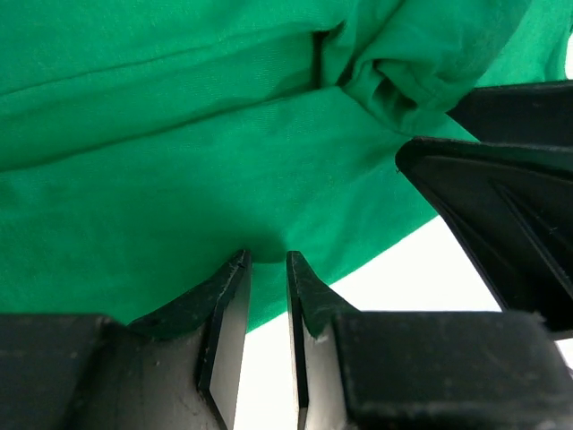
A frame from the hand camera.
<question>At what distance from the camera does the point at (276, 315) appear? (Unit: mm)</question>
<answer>About 162 mm.</answer>
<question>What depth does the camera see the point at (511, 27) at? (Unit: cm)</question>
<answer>About 13.6 cm.</answer>
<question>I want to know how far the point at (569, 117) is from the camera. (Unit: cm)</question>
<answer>About 13.0 cm.</answer>
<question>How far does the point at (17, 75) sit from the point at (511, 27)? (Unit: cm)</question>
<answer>About 16.6 cm.</answer>
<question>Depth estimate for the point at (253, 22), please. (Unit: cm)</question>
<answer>About 9.5 cm.</answer>
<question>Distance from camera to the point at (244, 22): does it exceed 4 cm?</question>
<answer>Yep.</answer>
